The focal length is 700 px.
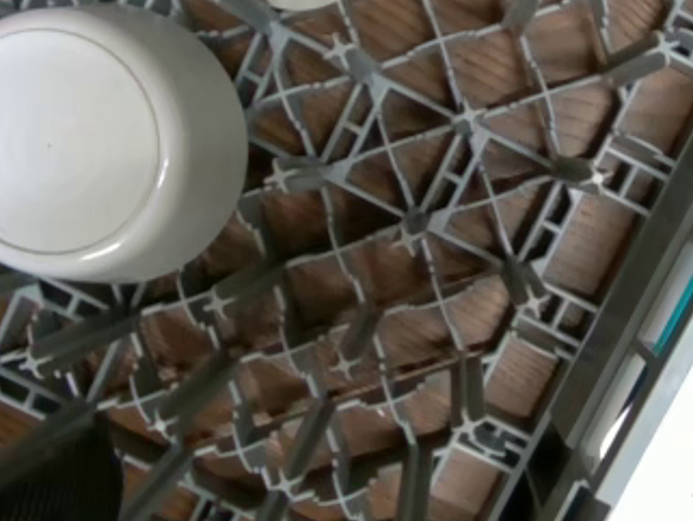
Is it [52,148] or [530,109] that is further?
[530,109]

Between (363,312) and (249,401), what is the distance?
7.8 centimetres

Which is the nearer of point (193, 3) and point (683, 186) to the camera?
point (683, 186)

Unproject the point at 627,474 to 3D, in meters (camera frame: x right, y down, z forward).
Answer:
(0.104, 0.080, 0.252)

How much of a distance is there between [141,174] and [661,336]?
0.209 meters

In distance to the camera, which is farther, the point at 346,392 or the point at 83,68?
the point at 346,392

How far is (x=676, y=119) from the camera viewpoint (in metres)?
0.316

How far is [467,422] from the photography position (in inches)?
12.44

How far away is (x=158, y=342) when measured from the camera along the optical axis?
0.374 metres

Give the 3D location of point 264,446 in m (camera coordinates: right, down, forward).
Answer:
(-0.039, 0.092, 0.367)

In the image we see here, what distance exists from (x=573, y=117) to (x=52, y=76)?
0.724 ft

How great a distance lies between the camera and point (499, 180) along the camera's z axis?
33.3 cm

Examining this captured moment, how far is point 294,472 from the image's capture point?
0.288 m

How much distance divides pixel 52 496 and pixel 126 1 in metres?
0.300

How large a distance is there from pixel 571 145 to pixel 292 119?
13.4cm

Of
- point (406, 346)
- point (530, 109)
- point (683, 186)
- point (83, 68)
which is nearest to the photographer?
point (83, 68)

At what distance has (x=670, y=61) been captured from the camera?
1.009ft

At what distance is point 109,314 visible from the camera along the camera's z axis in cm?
35.3

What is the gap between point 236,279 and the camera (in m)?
0.341

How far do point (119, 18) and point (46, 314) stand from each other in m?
0.161

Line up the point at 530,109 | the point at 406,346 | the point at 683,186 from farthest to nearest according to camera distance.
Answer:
the point at 406,346
the point at 530,109
the point at 683,186

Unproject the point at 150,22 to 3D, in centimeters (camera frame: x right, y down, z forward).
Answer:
(-7.6, -9.4, 28.5)

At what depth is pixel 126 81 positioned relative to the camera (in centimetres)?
26.2
